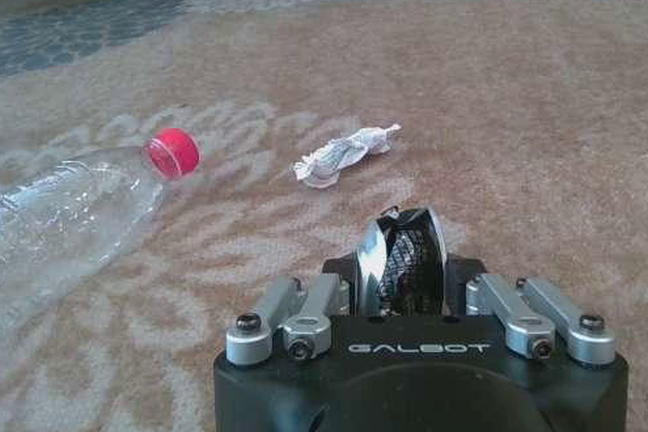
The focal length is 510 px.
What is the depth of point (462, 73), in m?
0.453
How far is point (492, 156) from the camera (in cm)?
33.8
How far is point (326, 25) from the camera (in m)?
0.623
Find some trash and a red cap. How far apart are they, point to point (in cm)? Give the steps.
Trash: pixel (320, 168), depth ~ 33.5 cm
Red cap: pixel (174, 152), depth ~ 33.4 cm
Offset in the image plane ~ 9.5 cm
Depth offset = 33.5 - 33.4 = 0.1 cm
Distance = sqrt(offset in the image plane**2 + depth offset**2) = sqrt(9.5**2 + 0.1**2) = 9.5 cm
